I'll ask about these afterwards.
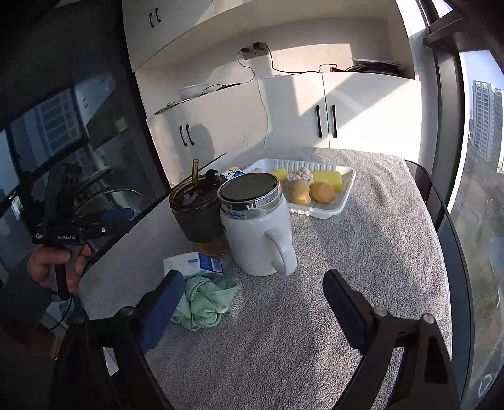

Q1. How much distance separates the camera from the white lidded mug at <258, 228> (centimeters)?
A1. 21.2 cm

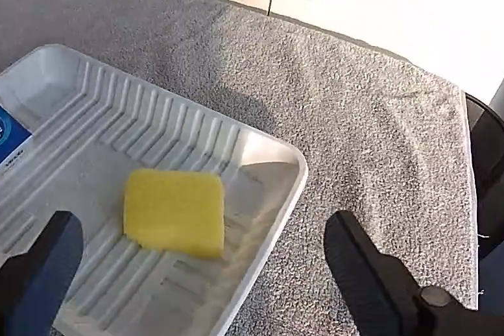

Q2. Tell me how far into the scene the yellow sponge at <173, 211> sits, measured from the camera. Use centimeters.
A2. 25.0 cm

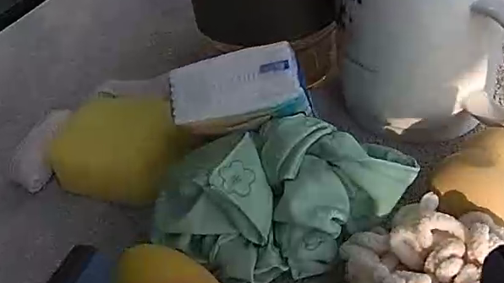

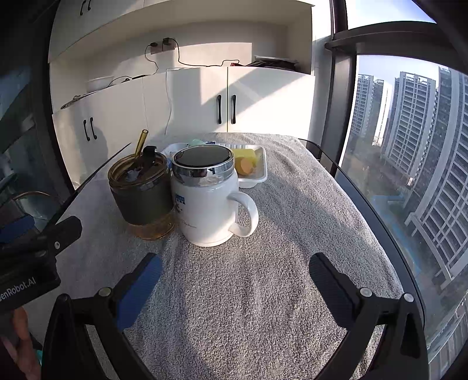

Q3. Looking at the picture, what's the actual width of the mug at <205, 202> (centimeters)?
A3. 8.2 cm

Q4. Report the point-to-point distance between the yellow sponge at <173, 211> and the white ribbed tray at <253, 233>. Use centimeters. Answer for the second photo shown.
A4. 5.8 cm

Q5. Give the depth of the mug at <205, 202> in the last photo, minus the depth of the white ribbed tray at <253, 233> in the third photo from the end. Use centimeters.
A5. -6.3 cm

